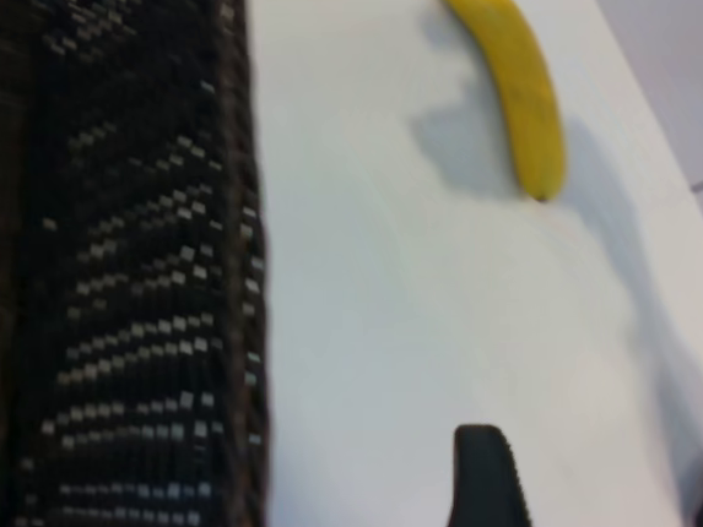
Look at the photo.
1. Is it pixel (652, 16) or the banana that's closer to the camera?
The banana
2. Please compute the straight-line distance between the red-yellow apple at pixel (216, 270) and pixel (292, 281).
I can't spot any red-yellow apple.
